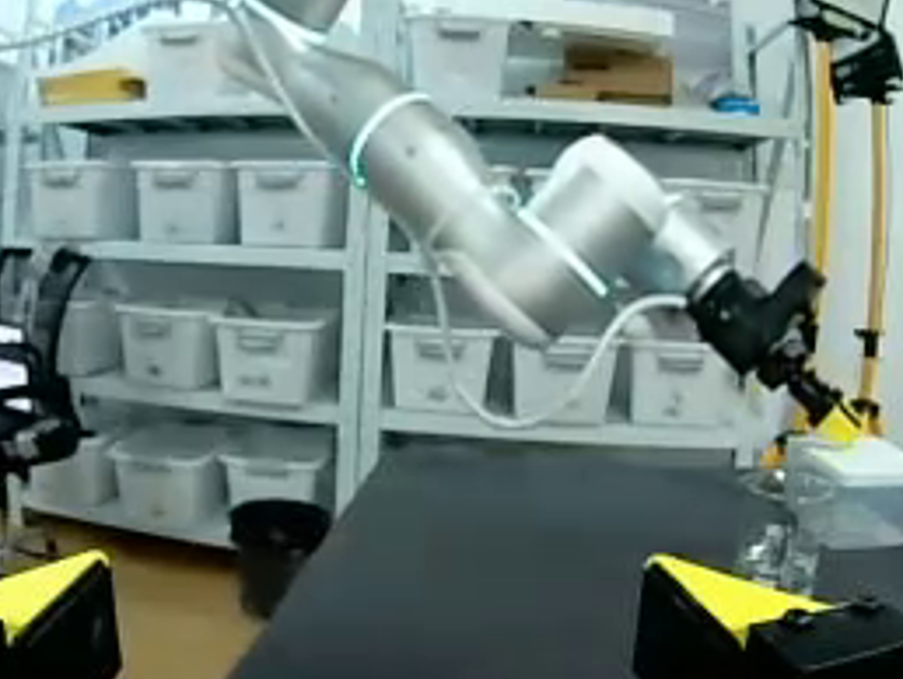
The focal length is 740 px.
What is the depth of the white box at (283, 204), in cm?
206.5
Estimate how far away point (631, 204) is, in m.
0.596
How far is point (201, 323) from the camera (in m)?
2.002
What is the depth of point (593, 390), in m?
1.844
